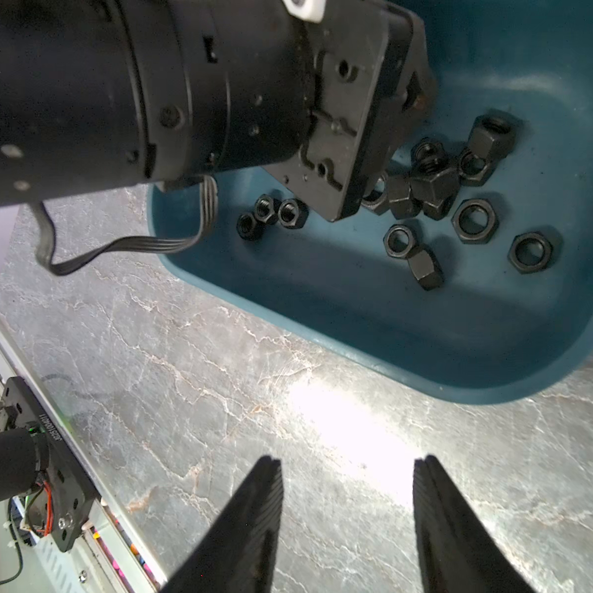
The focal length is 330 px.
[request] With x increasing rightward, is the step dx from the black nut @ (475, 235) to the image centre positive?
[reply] no
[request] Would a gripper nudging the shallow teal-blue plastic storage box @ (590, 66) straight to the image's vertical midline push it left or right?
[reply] left
